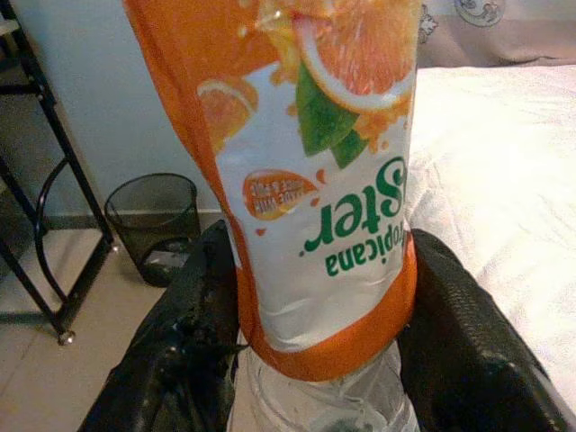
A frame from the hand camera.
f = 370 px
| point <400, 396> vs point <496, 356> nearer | Point <496, 356> |
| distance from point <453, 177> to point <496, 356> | 42.2 centimetres |
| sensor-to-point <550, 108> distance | 56.1 centimetres |
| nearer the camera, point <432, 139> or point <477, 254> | Point <477, 254> |
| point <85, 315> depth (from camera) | 97.2 centimetres |
